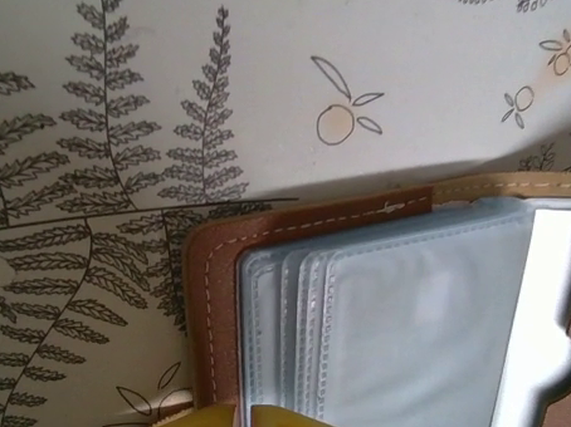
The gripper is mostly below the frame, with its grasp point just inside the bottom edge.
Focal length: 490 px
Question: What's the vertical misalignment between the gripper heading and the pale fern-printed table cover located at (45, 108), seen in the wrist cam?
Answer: 58 mm up

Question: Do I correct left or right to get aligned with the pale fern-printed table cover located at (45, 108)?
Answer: left

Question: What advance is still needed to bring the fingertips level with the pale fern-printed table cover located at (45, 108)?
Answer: 7 mm

